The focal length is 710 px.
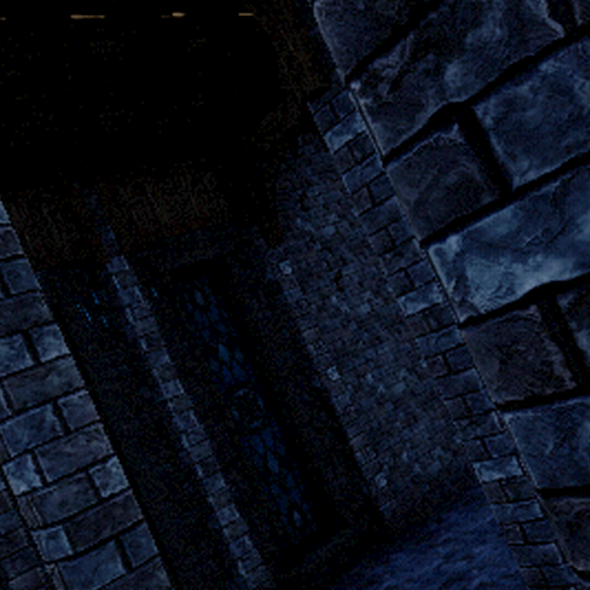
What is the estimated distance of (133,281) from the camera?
10.0 m

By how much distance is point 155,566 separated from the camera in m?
3.67

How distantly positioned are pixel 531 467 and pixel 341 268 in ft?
38.0

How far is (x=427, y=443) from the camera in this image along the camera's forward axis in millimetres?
13011

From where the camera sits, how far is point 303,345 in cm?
1187

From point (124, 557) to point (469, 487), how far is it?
34.9ft

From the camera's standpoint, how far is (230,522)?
9.62 metres

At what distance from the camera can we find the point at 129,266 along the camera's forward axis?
10080 mm

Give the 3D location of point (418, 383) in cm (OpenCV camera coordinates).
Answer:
(220, 172, 1343)

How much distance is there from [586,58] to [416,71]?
32cm

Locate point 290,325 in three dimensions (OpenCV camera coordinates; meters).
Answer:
(-0.13, 0.58, 11.96)

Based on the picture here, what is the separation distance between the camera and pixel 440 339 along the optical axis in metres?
6.47

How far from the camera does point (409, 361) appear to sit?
44.3 ft

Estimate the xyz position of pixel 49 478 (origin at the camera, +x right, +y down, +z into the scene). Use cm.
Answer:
(-129, 97, 347)

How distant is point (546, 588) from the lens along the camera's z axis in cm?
632
